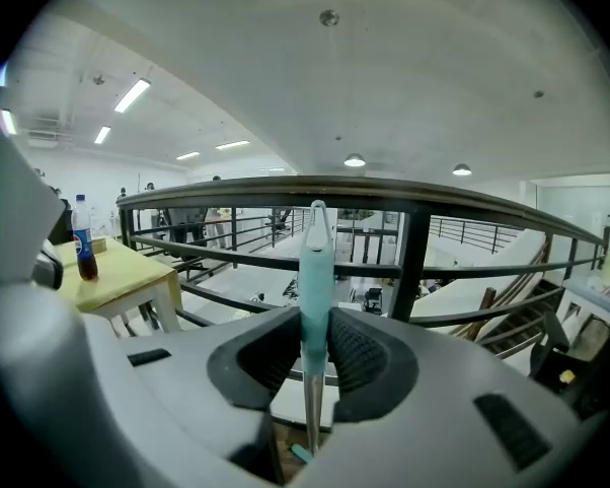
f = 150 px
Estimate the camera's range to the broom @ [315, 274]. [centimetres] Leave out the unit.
9.5

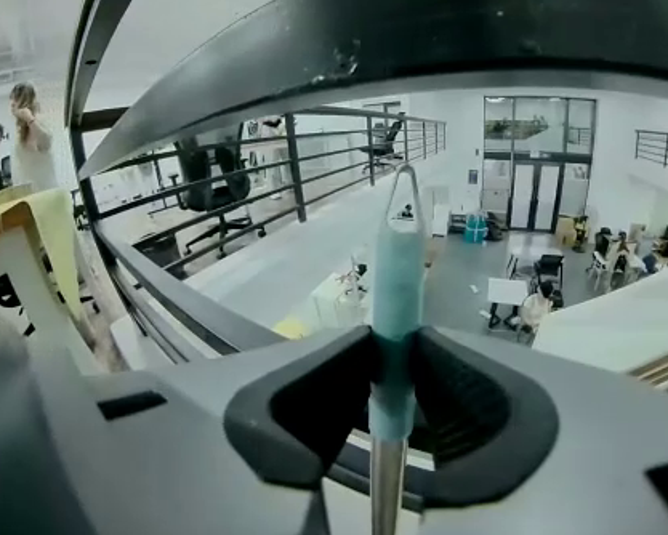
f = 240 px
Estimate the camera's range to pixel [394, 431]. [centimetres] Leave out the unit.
12.3

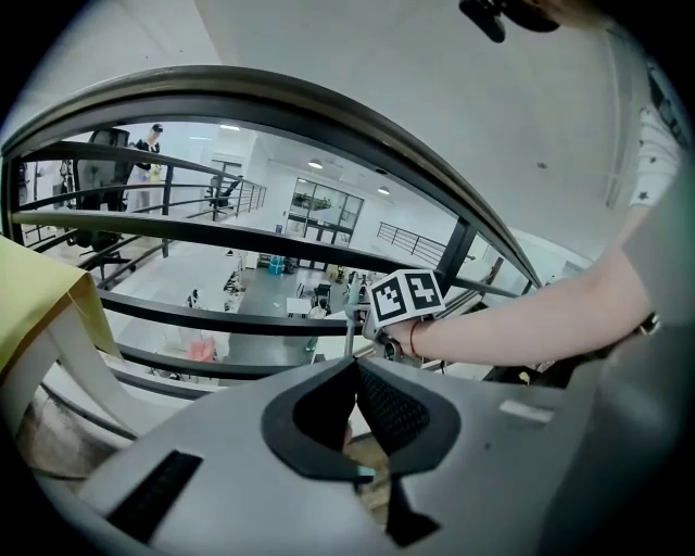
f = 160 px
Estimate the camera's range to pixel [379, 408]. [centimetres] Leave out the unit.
7.4

